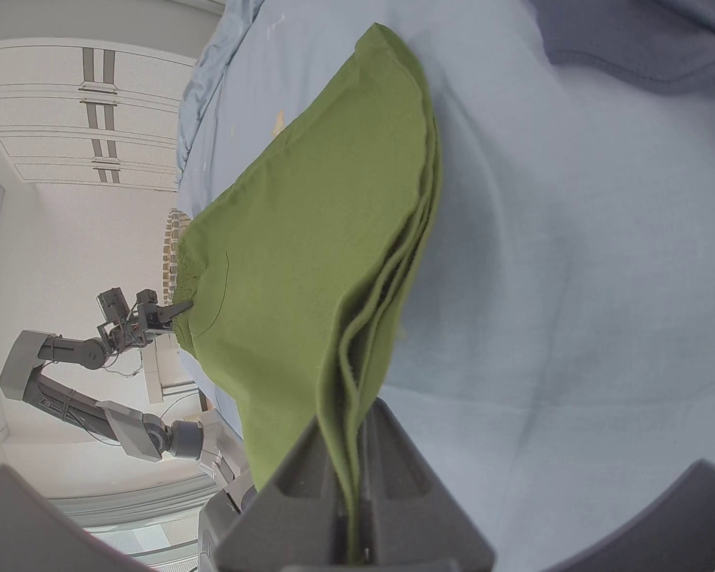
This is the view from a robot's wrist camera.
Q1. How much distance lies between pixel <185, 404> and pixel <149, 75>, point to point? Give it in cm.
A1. approx. 363.4cm

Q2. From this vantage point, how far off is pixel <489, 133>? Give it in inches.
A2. approx. 3.9in

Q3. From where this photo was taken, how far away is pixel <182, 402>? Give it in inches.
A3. approx. 110.3in

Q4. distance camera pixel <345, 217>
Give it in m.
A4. approx. 0.149m

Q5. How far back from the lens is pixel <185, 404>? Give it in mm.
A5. approx. 2838mm

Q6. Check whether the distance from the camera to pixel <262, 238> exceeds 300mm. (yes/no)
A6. no

